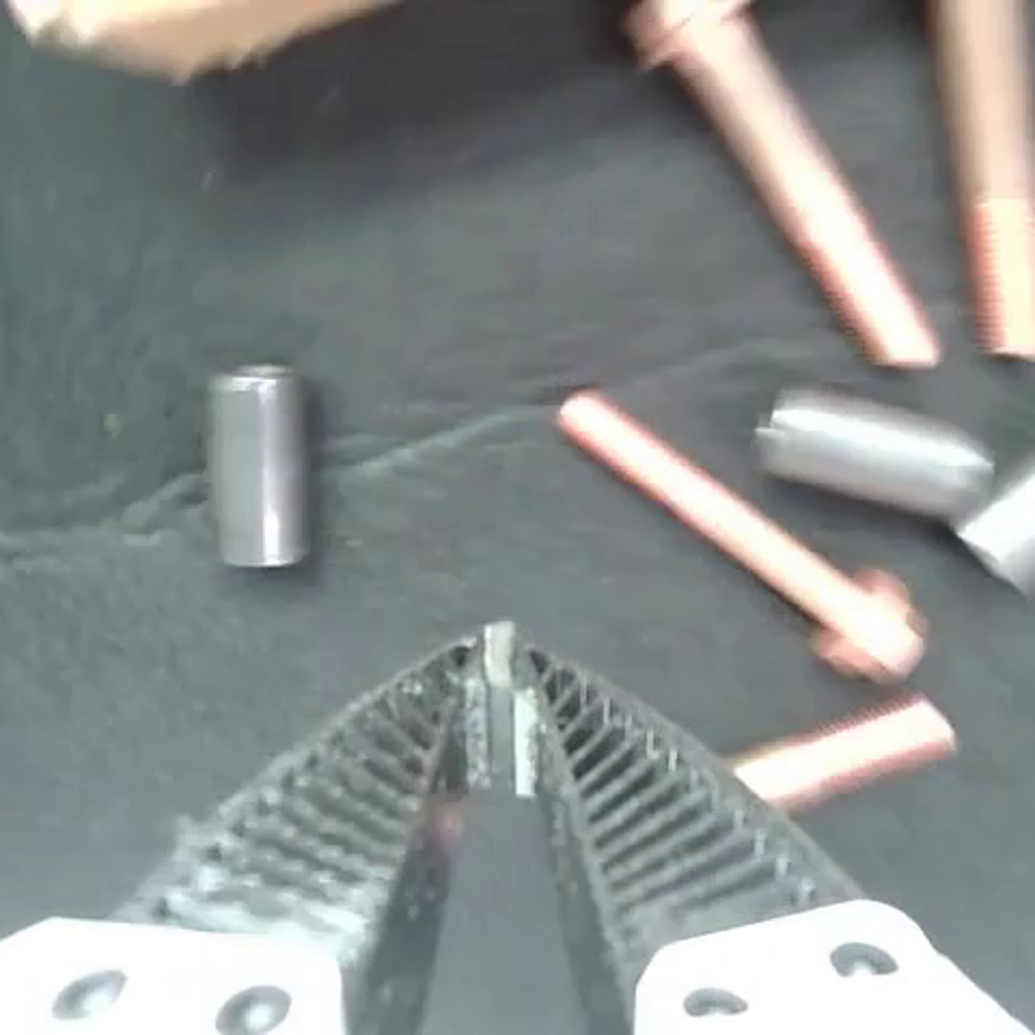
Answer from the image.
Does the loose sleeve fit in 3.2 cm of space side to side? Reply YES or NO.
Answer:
YES.
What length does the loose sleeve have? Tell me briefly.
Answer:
Around 3.6 cm, longest side.
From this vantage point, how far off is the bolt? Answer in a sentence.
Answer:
The camera is 17.0 cm from the bolt.
